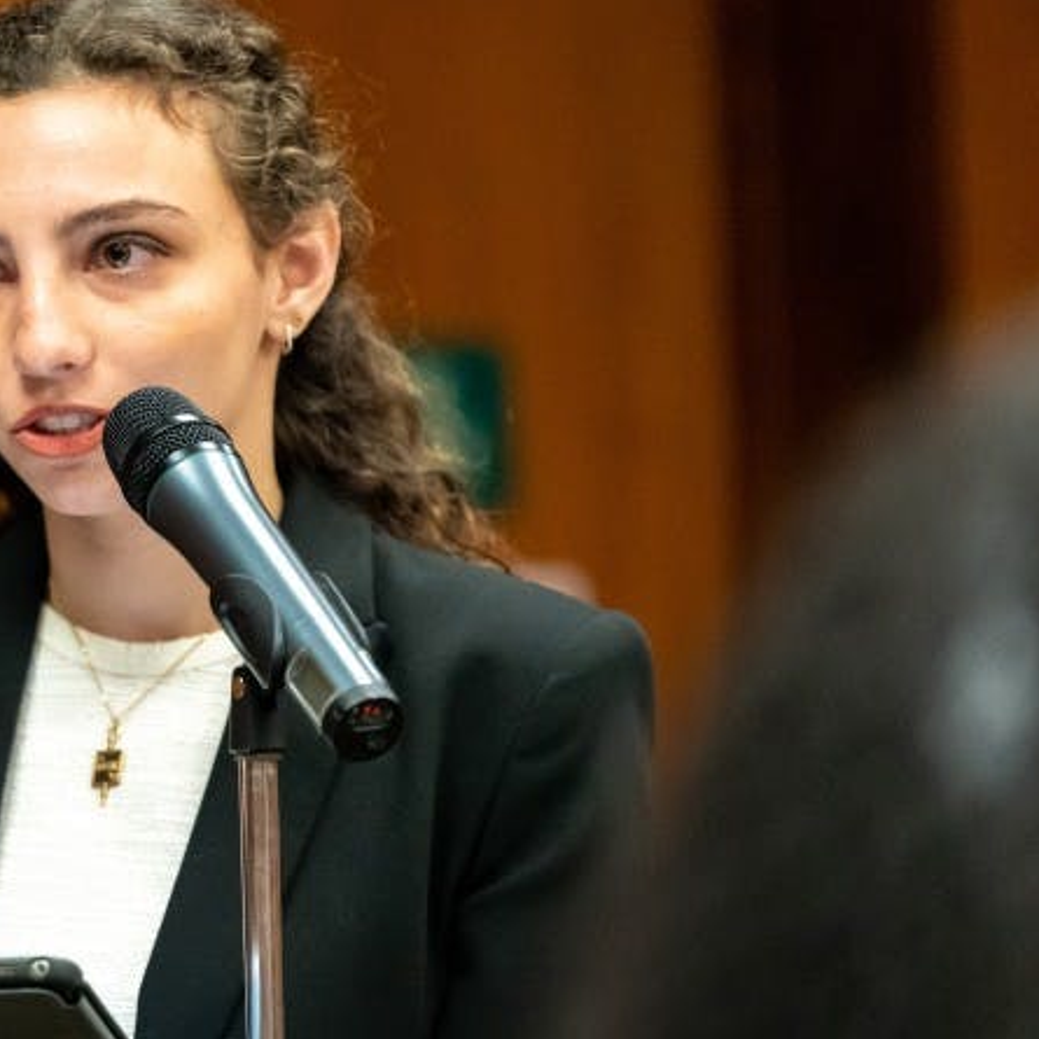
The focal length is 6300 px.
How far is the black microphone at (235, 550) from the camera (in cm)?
473.0
